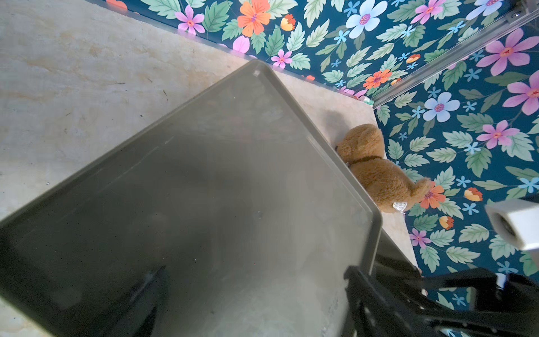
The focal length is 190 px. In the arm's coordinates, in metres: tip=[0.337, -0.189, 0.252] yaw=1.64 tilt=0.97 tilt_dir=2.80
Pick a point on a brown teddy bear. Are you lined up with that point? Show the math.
Brown teddy bear: at (390, 187)
Going straight down, the gripper lands at: (237, 271)
Error right in the image ≈ 0.399 m
Error up in the image ≈ 0.133 m
Image right, in the arm's axes = (cos(yaw), sin(yaw)) = (cos(1.64), sin(1.64)) = (-0.069, 0.998)
Image up, in the arm's axes = (-sin(yaw), cos(yaw)) = (-0.998, -0.069)
Move = error right · image right + error up · image up = 0.399 · (-0.069, 0.998) + 0.133 · (-0.998, -0.069) = (-0.160, 0.389) m
Goal = tip + move = (0.337, -0.189) + (-0.160, 0.389) = (0.177, 0.200) m
Length of the move = √((-0.160)² + 0.389²) = 0.421 m
Lined up (within 0.02 m)? 0.421 ≥ 0.02, so no
